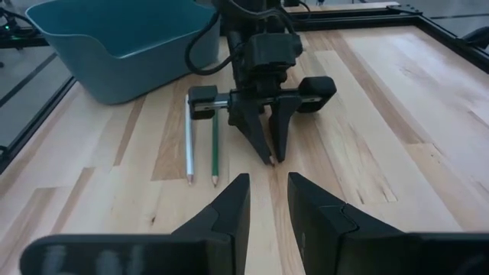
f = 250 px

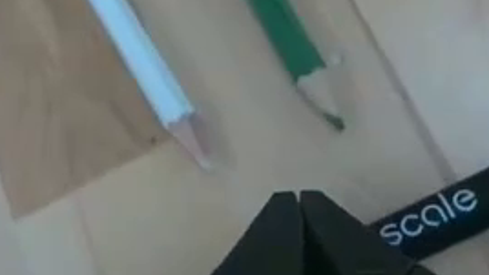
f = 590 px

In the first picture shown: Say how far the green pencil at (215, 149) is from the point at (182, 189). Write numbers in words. seven centimetres
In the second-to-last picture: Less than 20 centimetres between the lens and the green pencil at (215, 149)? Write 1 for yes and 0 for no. 0
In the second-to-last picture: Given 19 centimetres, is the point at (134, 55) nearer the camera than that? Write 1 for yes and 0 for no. 0
